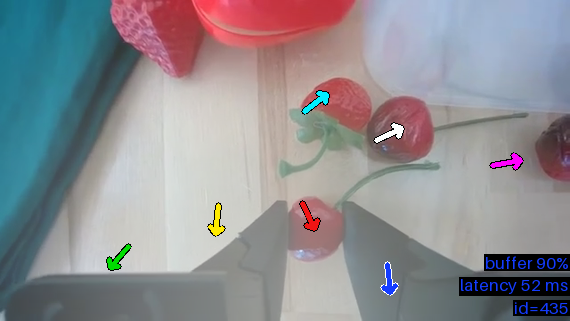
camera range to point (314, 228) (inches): 3.9
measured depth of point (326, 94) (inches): 4.0
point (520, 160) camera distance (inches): 4.1
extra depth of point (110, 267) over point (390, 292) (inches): 2.7
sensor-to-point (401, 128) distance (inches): 3.8
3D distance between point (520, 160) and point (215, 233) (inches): 4.8
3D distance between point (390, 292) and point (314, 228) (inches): 1.5
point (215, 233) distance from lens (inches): 4.9
